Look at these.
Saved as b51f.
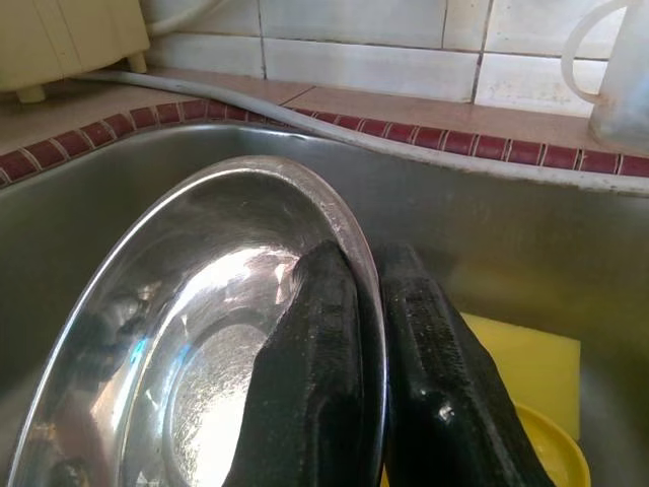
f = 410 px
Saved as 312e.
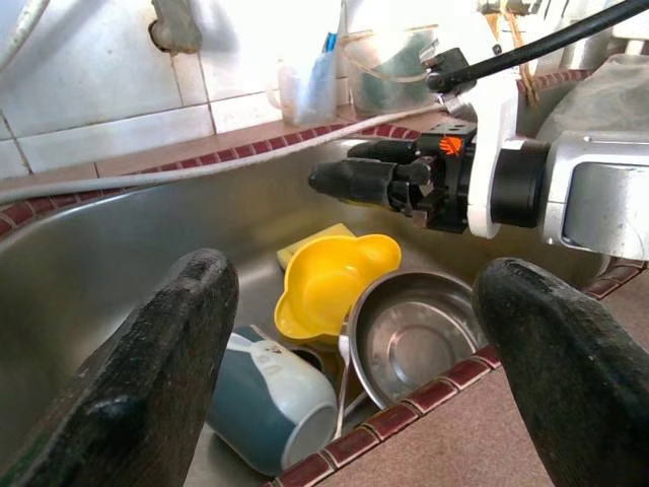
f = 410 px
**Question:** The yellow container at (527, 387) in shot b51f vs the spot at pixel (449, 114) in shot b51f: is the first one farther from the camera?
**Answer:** No

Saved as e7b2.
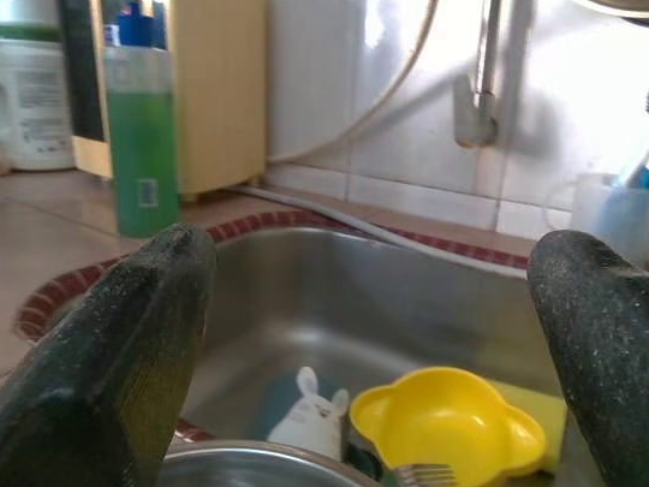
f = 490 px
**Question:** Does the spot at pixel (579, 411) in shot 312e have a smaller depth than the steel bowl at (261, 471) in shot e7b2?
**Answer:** Yes

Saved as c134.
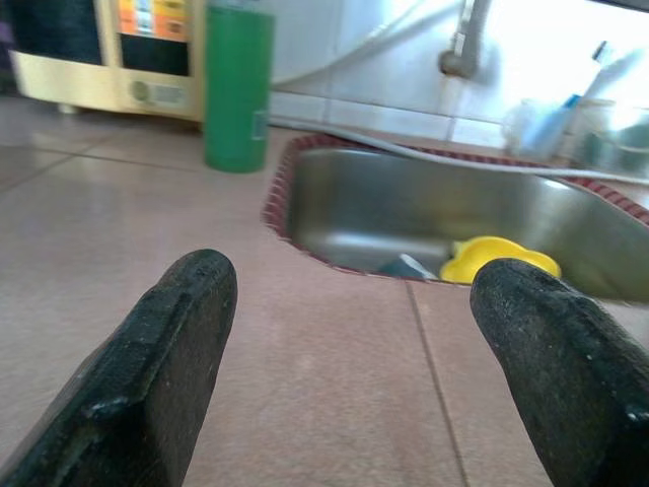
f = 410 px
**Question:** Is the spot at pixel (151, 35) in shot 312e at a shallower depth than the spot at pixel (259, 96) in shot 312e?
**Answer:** Yes

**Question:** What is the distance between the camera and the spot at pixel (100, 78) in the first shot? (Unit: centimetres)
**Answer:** 37.7 centimetres

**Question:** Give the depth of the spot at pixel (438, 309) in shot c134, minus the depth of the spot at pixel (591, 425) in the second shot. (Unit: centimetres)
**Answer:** 17.4 centimetres

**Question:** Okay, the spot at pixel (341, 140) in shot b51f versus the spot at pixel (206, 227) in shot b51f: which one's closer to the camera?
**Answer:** The spot at pixel (206, 227) in shot b51f

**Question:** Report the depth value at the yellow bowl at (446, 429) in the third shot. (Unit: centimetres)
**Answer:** 40.3 centimetres

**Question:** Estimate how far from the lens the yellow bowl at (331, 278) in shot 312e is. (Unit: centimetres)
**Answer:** 42.3 centimetres

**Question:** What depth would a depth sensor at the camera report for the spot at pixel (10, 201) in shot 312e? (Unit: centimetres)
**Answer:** 34.8 centimetres

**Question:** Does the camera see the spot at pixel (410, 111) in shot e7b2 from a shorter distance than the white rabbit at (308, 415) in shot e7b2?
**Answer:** No

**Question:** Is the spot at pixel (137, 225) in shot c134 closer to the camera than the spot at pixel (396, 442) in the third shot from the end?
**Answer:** No

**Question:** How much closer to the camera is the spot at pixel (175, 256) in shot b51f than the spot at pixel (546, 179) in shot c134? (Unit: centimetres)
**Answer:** 38.9 centimetres

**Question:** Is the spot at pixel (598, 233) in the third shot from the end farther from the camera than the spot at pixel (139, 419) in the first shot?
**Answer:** Yes

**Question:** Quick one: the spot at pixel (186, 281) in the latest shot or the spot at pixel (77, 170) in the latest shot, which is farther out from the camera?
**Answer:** The spot at pixel (77, 170) in the latest shot

